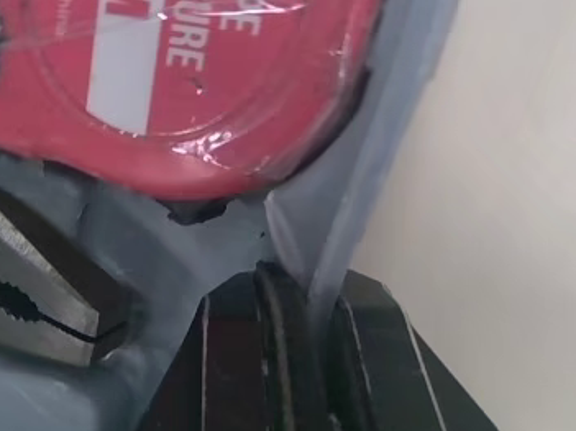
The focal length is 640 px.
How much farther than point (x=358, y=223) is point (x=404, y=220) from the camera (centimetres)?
about 3.3 cm
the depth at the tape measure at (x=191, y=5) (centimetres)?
about 7.7 cm
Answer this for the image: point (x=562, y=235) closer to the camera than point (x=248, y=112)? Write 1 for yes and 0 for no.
0
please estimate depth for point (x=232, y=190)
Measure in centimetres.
about 8.4 cm
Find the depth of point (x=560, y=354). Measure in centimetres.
about 10.7 cm
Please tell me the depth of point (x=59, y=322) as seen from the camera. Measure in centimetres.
about 9.4 cm
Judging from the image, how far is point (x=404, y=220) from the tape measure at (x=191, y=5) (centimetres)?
about 5.4 cm
